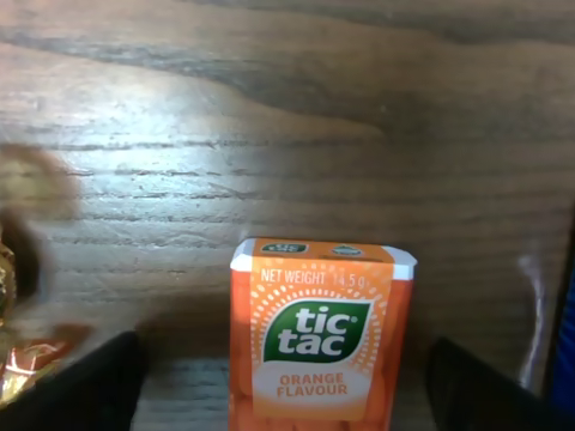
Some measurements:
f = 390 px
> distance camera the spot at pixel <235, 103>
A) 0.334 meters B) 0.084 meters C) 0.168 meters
B
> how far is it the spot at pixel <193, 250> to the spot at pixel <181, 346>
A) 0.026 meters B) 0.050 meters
A
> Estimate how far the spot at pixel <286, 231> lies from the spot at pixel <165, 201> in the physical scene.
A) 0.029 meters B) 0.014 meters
A
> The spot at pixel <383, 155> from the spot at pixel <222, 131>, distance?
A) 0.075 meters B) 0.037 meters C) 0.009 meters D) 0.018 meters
B
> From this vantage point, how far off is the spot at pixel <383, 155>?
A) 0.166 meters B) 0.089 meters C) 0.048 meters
B
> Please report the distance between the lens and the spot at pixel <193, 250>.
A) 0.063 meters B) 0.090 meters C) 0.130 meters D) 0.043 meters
B
